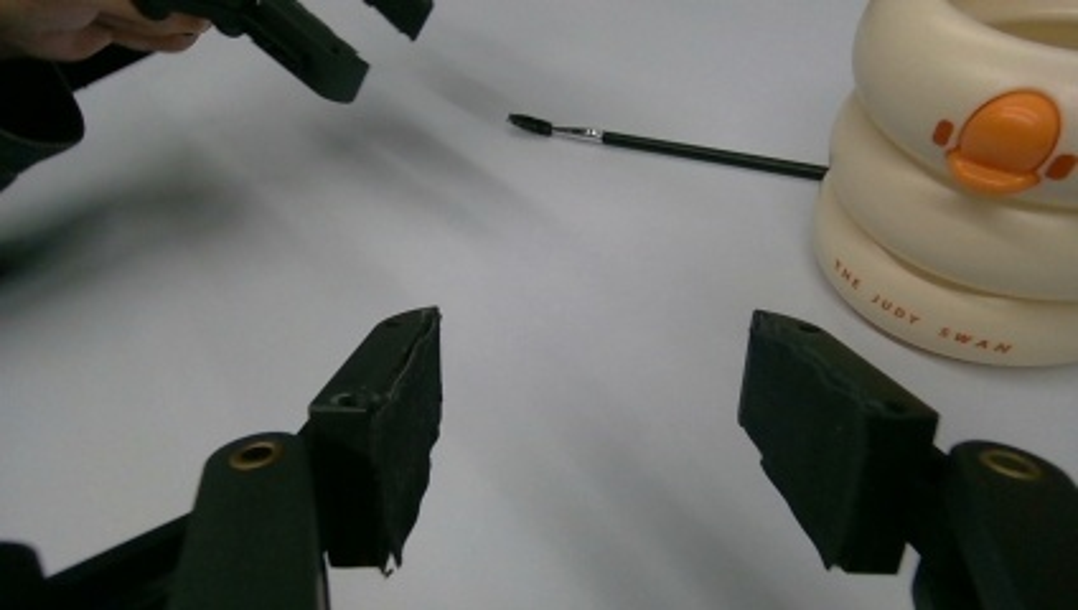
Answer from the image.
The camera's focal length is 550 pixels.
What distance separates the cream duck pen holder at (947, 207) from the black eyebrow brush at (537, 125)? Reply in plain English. From the cream duck pen holder at (947, 207) to the black eyebrow brush at (537, 125) it is 20 centimetres.
